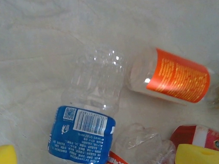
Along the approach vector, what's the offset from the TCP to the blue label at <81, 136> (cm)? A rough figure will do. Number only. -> 5
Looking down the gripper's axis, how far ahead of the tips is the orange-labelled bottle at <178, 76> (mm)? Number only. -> 105
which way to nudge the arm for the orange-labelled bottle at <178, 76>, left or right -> right
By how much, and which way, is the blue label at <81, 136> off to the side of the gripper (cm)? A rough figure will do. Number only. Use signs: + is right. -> -1
